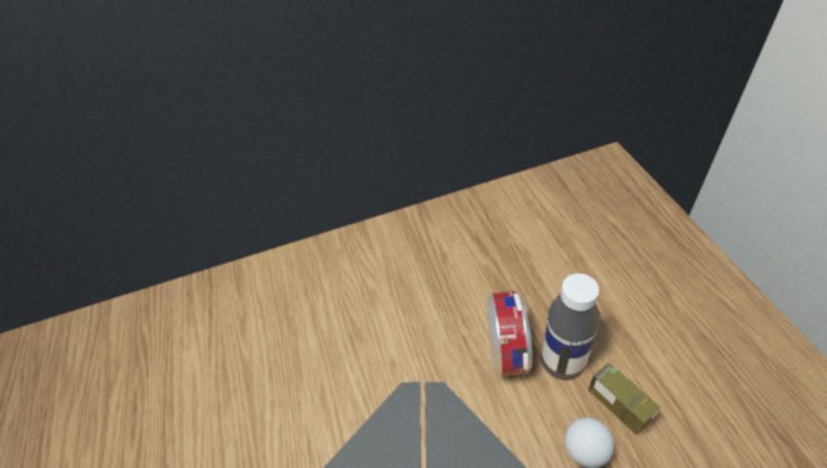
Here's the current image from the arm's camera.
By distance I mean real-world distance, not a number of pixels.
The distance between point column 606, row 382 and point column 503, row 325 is 11.4 centimetres.
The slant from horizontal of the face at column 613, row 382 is 0°.
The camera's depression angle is 49°.
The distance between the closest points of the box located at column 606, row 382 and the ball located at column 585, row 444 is 2.5 centimetres.
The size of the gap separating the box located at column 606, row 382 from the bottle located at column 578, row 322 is 1.5 centimetres.
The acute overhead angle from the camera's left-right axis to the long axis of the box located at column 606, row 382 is 53°.
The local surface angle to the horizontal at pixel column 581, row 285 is 0°.
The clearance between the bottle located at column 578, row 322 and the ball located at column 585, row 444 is 4.9 centimetres.
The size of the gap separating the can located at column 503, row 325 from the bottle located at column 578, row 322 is 1.8 centimetres.
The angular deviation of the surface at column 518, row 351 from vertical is 34°.
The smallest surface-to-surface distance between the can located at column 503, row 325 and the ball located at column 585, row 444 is 6.1 centimetres.
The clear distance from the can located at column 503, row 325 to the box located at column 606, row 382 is 5.9 centimetres.
